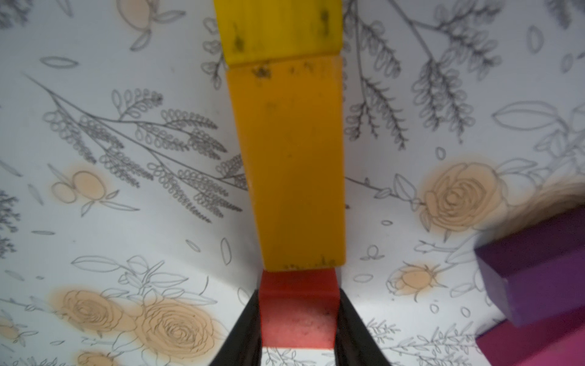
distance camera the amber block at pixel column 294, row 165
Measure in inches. 2.3
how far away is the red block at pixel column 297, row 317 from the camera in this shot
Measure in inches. 3.1
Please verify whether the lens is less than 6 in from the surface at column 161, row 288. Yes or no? yes
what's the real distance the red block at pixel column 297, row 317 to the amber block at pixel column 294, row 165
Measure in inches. 2.3
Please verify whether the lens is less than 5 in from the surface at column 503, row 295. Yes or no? yes
